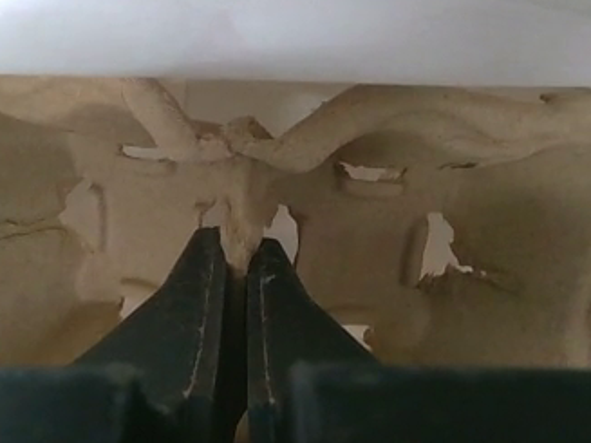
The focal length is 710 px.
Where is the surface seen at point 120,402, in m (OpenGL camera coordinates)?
(-0.009, -0.010, -0.038)

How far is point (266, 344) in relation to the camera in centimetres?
8.7

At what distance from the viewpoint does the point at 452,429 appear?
34 mm

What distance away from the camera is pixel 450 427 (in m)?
0.034

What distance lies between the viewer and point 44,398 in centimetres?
3.4

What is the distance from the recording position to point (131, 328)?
0.300 ft

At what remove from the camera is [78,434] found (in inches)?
1.31

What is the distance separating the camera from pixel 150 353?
8.3 cm

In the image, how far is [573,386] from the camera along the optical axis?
36 millimetres

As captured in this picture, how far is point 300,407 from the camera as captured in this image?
0.122 ft
